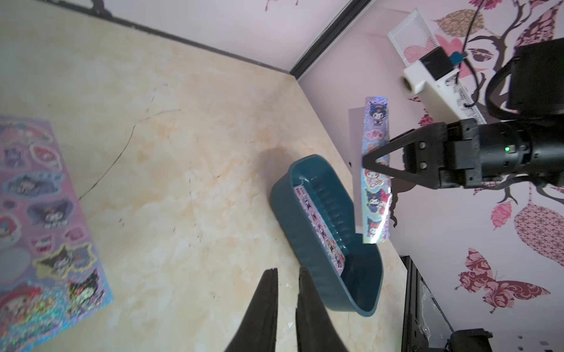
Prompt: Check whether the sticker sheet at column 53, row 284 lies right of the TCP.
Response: No.

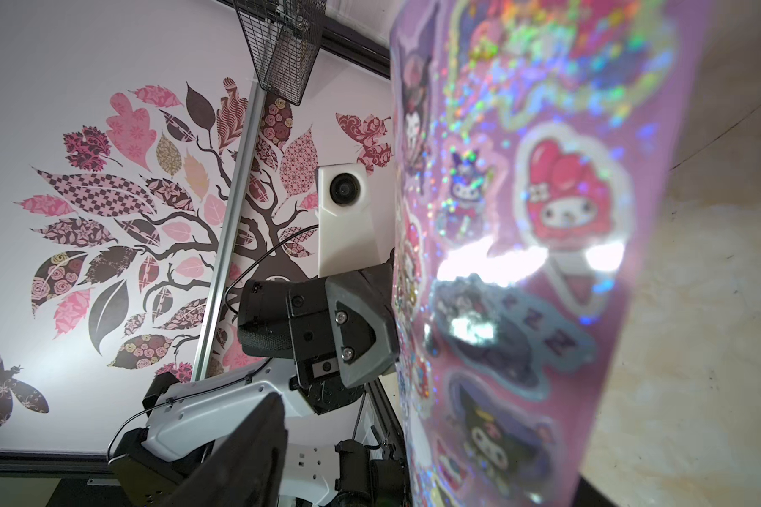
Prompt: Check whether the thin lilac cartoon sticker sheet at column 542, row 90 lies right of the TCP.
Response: Yes.

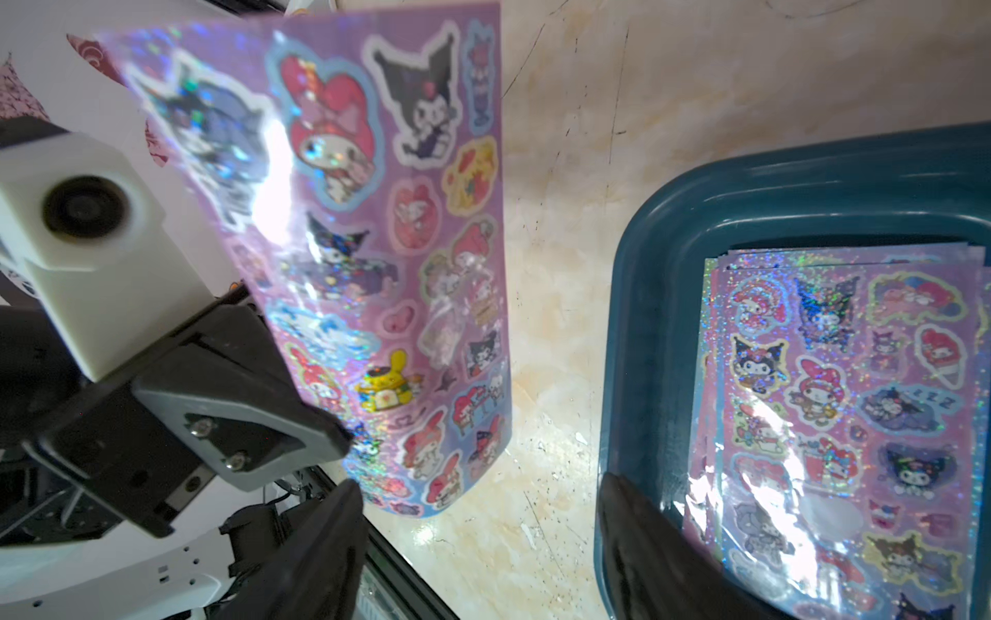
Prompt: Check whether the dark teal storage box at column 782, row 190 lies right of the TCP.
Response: Yes.

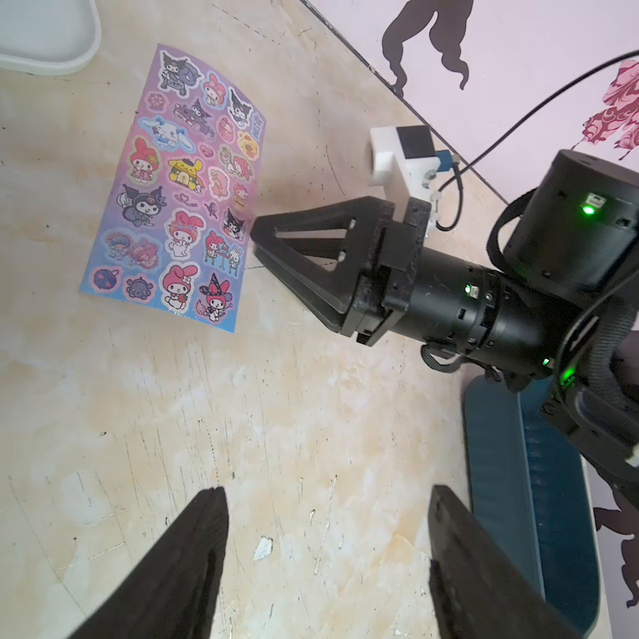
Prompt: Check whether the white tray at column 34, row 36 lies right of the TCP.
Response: No.

